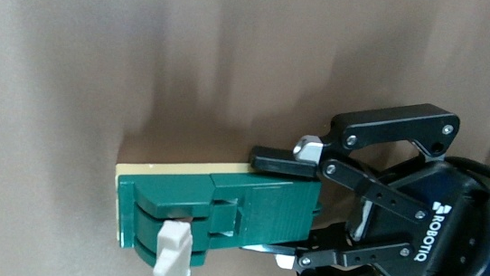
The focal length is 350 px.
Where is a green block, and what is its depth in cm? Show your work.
Position in the image: (233, 210)
Edges: (118, 220), (312, 217)
Span in pixels = sqrt((312 - 118)**2 + (220 - 217)**2) = 194 px
True span ~ 11.4 cm
Depth = focal length * true span / span in pixels = 350 * 11.4 / 194 = 20.6 cm
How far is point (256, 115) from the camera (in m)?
0.210
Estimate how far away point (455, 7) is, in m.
0.205
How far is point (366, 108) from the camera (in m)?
0.224
